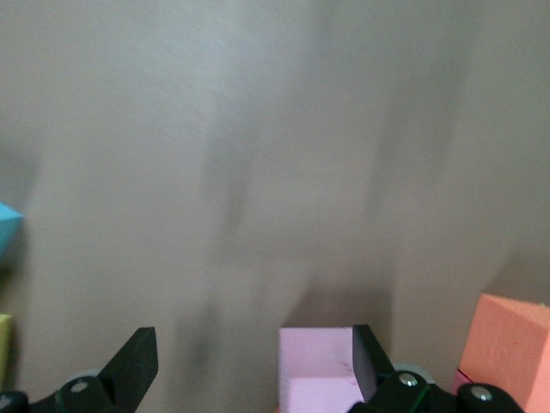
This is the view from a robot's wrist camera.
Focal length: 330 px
Do you need to move left to be aligned with the light blue block?
=> Yes.
What's the range from the camera to the light blue block? Reply in plain English.
=> From where the picture was taken, the light blue block is about 213mm away.
